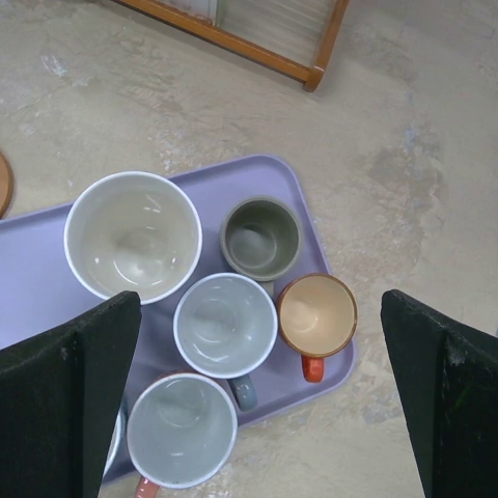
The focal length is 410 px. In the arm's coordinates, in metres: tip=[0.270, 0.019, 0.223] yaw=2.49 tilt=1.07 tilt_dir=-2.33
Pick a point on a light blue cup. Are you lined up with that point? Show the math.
Light blue cup: at (225, 321)
Where the gripper would land if lowered straight down: (214, 313)
Offset right in the image ≈ 0.009 m
Offset up in the image ≈ -0.007 m
Image right, in the arm's axes = (cos(yaw), sin(yaw)) = (cos(2.49), sin(2.49)) = (-0.795, 0.606)
Image up, in the arm's axes = (-sin(yaw), cos(yaw)) = (-0.606, -0.795)
Move = offset right * image right + offset up * image up = 0.009 * (-0.795, 0.606) + (-0.007) * (-0.606, -0.795) = (-0.003, 0.011) m
Goal = tip + move = (0.270, 0.019) + (-0.003, 0.011) = (0.267, 0.030) m
Distance to move = sqrt((-0.003)^2 + 0.011^2) = 0.011 m
Lined up (within 0.02 m)? 0.011 < 0.02, so yes
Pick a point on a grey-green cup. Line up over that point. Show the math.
Grey-green cup: at (261, 232)
Where the gripper would land if lowered straight down: (214, 313)
Offset right in the image ≈ 0.040 m
Offset up in the image ≈ 0.071 m
Image right, in the arm's axes = (cos(yaw), sin(yaw)) = (cos(2.49), sin(2.49)) = (-0.795, 0.606)
Image up, in the arm's axes = (-sin(yaw), cos(yaw)) = (-0.606, -0.795)
Move = offset right * image right + offset up * image up = 0.040 * (-0.795, 0.606) + 0.071 * (-0.606, -0.795) = (-0.075, -0.032) m
Goal = tip + move = (0.270, 0.019) + (-0.075, -0.032) = (0.195, -0.013) m
Distance to move = sqrt((-0.075)^2 + (-0.032)^2) = 0.082 m
Lined up already (within 0.02 m)? 0.082 >= 0.02, so no
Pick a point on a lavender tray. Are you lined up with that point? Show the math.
Lavender tray: at (3, 285)
Where the gripper would land if lowered straight down: (214, 313)
Offset right in the image ≈ -0.168 m
Offset up in the image ≈ 0.021 m
Image right, in the arm's axes = (cos(yaw), sin(yaw)) = (cos(2.49), sin(2.49)) = (-0.795, 0.606)
Image up, in the arm's axes = (-sin(yaw), cos(yaw)) = (-0.606, -0.795)
Move = offset right * image right + offset up * image up = -0.168 * (-0.795, 0.606) + 0.021 * (-0.606, -0.795) = (0.121, -0.119) m
Goal = tip + move = (0.270, 0.019) + (0.121, -0.119) = (0.391, -0.100) m
Distance to move = sqrt(0.121^2 + (-0.119)^2) = 0.170 m
Lined up (within 0.02 m)? 0.170 >= 0.02, so no
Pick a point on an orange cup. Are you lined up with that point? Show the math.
Orange cup: at (316, 306)
Where the gripper would land if lowered straight down: (214, 313)
Offset right in the image ≈ 0.088 m
Offset up in the image ≈ 0.005 m
Image right, in the arm's axes = (cos(yaw), sin(yaw)) = (cos(2.49), sin(2.49)) = (-0.795, 0.606)
Image up, in the arm's axes = (-sin(yaw), cos(yaw)) = (-0.606, -0.795)
Move = offset right * image right + offset up * image up = 0.088 * (-0.795, 0.606) + 0.005 * (-0.606, -0.795) = (-0.073, 0.049) m
Goal = tip + move = (0.270, 0.019) + (-0.073, 0.049) = (0.197, 0.068) m
Distance to move = sqrt((-0.073)^2 + 0.049^2) = 0.088 m
Lined up (within 0.02 m)? 0.088 >= 0.02, so no
